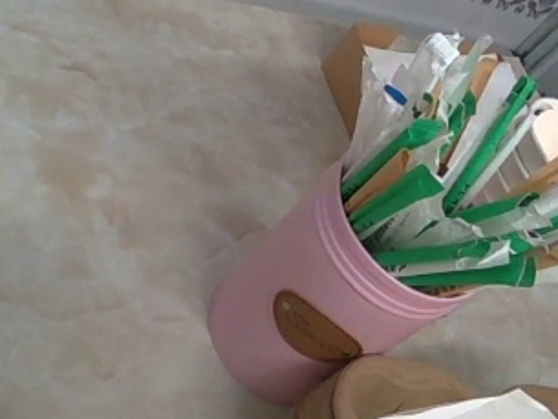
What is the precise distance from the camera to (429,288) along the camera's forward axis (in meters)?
0.366

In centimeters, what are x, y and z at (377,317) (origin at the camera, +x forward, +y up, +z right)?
(37.7, -5.7, 5.2)

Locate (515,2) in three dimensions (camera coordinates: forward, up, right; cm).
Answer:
(89.5, 25.5, 29.1)

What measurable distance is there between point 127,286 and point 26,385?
92mm

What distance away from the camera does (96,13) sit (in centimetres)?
58.5

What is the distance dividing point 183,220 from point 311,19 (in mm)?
318

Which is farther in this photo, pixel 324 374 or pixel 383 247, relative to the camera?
pixel 324 374

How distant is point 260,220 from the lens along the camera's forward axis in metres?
0.549

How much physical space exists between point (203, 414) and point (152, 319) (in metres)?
0.068

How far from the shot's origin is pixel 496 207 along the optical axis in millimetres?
338

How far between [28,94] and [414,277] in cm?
30.9

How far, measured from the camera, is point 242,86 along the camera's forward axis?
625 millimetres

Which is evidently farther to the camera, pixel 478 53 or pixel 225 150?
pixel 225 150

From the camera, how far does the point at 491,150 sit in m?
0.406

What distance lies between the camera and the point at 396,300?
36.5 centimetres

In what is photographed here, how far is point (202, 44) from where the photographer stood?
2.063 ft

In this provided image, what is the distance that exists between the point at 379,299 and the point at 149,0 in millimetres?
381

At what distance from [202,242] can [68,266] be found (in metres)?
0.100

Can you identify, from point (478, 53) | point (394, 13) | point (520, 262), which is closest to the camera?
point (520, 262)

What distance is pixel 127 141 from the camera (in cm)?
52.7

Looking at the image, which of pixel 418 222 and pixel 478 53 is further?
pixel 478 53

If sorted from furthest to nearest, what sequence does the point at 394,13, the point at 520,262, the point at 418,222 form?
the point at 394,13 → the point at 418,222 → the point at 520,262

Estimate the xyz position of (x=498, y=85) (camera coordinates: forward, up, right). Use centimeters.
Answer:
(40.1, 6.9, 12.1)
